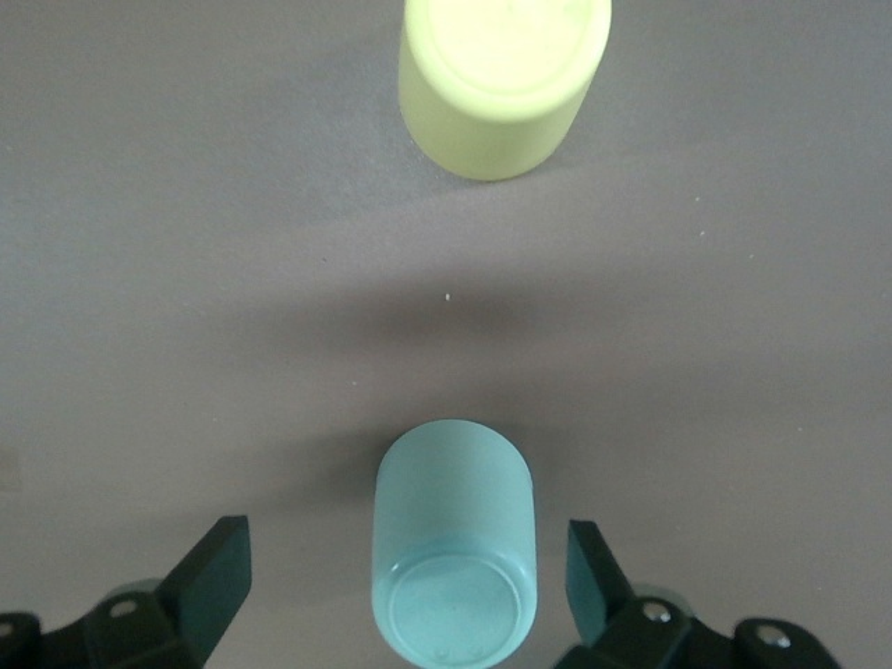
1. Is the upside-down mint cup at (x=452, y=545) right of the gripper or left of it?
Right.
